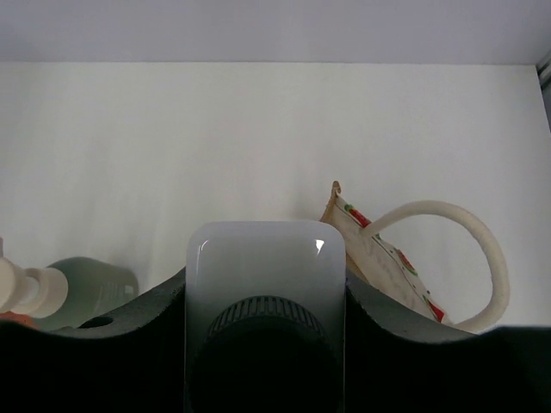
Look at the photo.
<question>Please give distance of the point at (x=321, y=194) from the point at (x=453, y=132). In millimetres, please. Roughly is fine. Return JSON.</question>
<answer>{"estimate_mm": 226}</answer>
<question>What is the depth value of the point at (x=247, y=192)? In millimetres, please. Roughly is fine. Return JSON.</question>
<answer>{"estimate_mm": 499}</answer>
<question>I'd like the distance from the camera to the point at (x=316, y=63). In millimetres, please. Roughly is fine. Return JSON.</question>
<answer>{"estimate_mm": 566}</answer>
<question>Tell me the distance from the viewpoint to the point at (x=321, y=194). In millimetres, please. Roughly is fine. Return JSON.</question>
<answer>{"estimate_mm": 492}</answer>
<question>If you measured straight from the point at (x=316, y=63) to the point at (x=288, y=172) with a ruler, what would you get? In millimetres, please. Roughly is fine. Return JSON.</question>
<answer>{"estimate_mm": 206}</answer>
<question>What distance is the point at (x=195, y=288) from the camera at? In millimetres, please. Roughly is fine. Return JSON.</question>
<answer>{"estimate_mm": 100}</answer>
<question>Checking: how far is the point at (x=293, y=15) from my camera right now? In millimetres, please. Roughly is fine. Return JSON.</question>
<answer>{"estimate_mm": 478}</answer>
